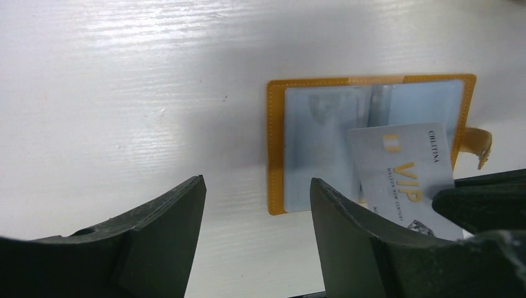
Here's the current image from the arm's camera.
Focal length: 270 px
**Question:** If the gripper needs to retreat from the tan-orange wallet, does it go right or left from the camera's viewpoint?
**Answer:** left

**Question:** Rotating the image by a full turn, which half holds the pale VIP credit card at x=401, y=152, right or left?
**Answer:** right

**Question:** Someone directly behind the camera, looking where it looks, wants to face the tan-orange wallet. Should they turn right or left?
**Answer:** right

